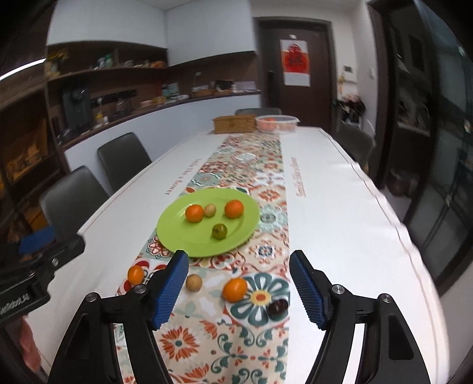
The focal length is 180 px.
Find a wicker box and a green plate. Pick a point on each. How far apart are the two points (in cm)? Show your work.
Wicker box: pixel (242, 123), depth ≈ 103.0 cm
Green plate: pixel (176, 234), depth ≈ 35.8 cm
Offset across the image ≈ 56.8 cm
Depth offset = 103.0 - 35.8 = 67.2 cm
Total distance = √(offset across the image² + depth offset²) = √(56.8² + 67.2²) = 88.0 cm
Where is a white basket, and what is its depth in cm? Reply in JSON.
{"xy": [268, 123], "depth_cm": 98.8}
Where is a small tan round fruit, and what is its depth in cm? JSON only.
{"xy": [194, 280], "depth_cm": 24.8}
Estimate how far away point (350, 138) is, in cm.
69.0
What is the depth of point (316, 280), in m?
0.08
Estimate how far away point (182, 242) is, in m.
0.33
